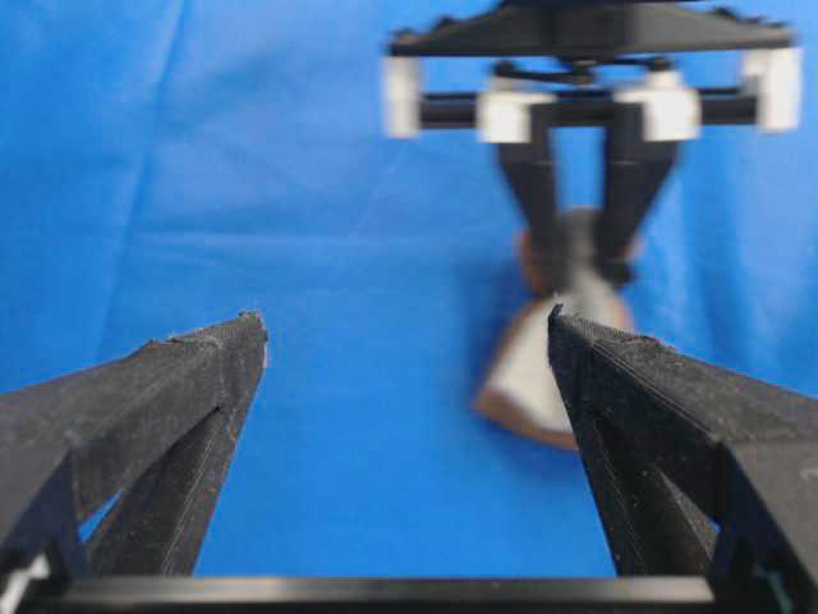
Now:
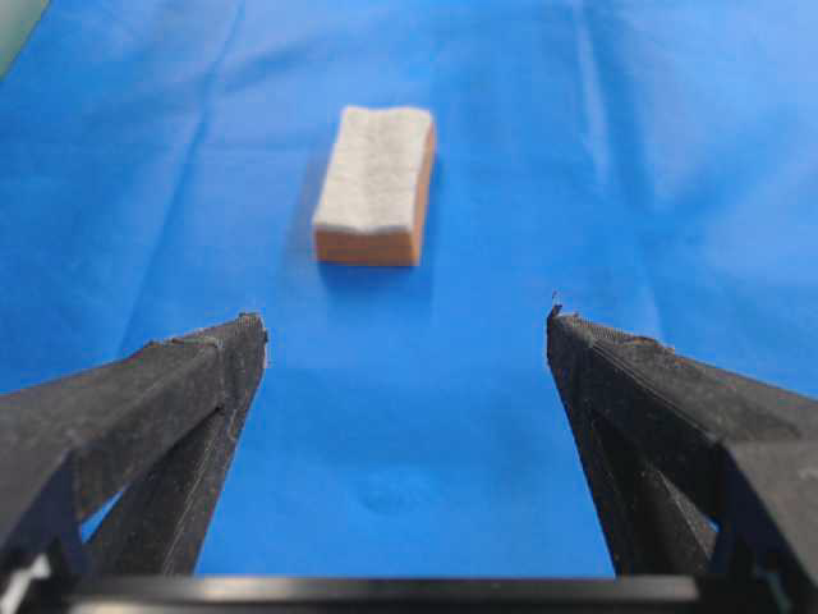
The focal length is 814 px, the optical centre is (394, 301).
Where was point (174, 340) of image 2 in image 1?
on the gripper
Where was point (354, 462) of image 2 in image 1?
out of view
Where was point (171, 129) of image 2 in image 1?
[102, 198]
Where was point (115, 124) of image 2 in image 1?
[28, 188]
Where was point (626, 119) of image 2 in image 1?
[712, 190]
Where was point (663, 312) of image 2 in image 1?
hidden
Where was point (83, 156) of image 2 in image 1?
out of view
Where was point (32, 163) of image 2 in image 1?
out of view
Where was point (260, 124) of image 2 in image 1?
[218, 190]
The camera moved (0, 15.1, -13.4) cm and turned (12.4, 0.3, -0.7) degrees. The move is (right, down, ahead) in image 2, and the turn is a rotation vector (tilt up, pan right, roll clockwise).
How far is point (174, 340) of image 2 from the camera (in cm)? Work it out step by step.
Match in image 1: it moves with the camera, so can't triangulate
Depth: about 14.0 cm
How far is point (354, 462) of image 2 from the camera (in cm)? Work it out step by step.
Match in image 1: out of view, so can't triangulate
Depth: about 37.4 cm
